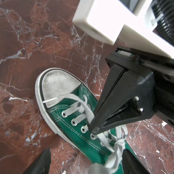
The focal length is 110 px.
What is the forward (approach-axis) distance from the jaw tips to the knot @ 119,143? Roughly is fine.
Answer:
4 centimetres
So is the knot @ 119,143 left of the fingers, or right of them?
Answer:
right
